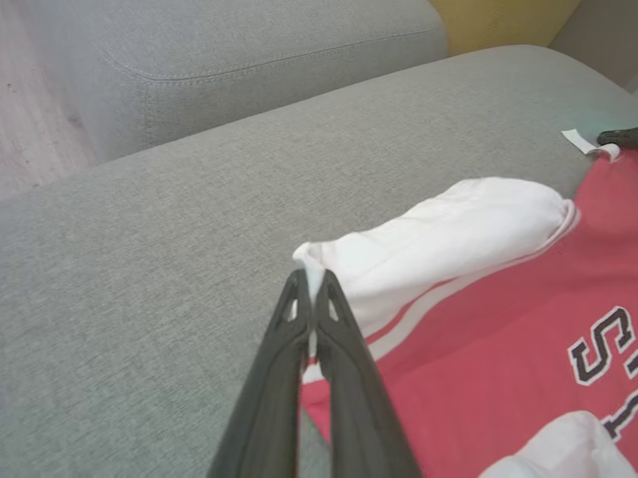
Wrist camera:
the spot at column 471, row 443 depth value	143 mm
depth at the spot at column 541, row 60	458 mm
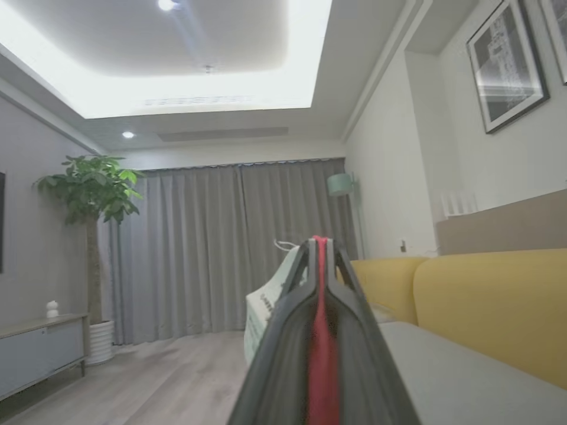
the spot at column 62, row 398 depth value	1917 mm
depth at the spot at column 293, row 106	3016 mm
